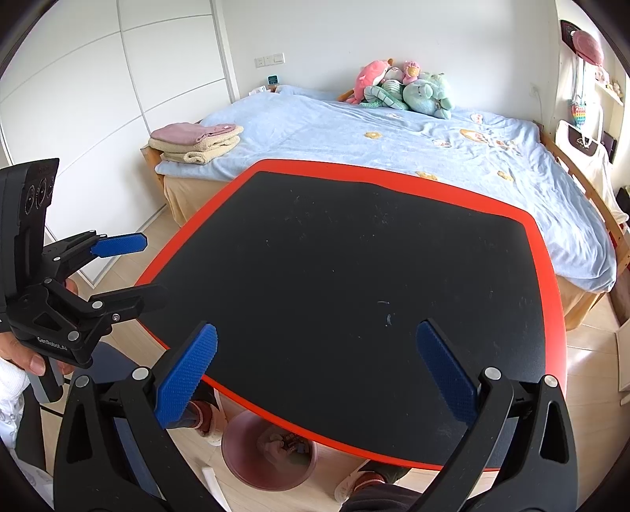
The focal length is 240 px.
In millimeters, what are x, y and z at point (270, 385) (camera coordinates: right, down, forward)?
(-50, 146, 241)

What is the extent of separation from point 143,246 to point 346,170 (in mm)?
453

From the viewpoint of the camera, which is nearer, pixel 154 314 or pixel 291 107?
pixel 154 314

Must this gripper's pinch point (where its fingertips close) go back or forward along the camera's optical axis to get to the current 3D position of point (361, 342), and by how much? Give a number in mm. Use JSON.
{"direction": "forward", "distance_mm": 138}

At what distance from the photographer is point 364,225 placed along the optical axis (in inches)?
15.77

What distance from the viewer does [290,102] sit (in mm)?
1141

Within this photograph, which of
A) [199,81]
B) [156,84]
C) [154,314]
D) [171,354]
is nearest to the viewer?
[171,354]

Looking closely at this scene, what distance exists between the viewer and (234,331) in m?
0.291

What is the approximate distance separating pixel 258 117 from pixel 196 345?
1145 mm

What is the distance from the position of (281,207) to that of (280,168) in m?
0.172

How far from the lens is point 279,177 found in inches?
21.31

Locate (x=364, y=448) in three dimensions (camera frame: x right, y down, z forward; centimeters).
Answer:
(4.9, 19.3, 18.2)

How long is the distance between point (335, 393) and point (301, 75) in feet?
5.992

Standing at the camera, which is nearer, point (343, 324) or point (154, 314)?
point (343, 324)

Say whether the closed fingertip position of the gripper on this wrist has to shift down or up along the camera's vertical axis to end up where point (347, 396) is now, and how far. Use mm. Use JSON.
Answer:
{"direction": "down", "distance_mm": 113}

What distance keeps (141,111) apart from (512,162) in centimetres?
194.9

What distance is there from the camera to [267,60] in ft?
4.426

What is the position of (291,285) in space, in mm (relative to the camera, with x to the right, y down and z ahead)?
(-32, 42, 333)

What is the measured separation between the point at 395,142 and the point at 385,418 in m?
0.846

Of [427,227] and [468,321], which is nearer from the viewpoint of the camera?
[468,321]

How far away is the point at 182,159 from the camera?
0.814 m

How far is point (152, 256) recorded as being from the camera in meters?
1.110

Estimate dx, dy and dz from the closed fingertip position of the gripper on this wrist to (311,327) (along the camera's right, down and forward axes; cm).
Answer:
(-0.5, 5.1, 15.9)

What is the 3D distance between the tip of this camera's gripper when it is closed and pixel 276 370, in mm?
163

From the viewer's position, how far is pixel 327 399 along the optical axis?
8.85 inches

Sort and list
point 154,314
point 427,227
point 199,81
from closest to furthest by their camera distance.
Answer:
point 154,314
point 427,227
point 199,81

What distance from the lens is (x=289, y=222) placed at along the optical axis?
0.424 m
